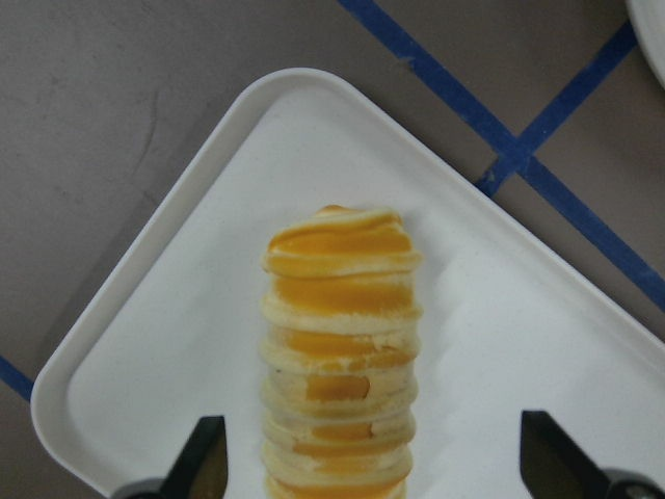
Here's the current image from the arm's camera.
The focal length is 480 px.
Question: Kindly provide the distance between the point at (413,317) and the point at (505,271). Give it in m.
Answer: Approximately 0.054 metres

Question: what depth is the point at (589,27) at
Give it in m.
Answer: Approximately 0.199 metres

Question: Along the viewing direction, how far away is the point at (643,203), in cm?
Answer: Approximately 21.1 centimetres

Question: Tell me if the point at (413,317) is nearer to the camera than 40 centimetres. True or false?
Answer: True

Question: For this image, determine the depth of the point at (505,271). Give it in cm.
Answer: Approximately 21.6 centimetres

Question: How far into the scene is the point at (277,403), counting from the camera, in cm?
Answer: Approximately 19.4 centimetres

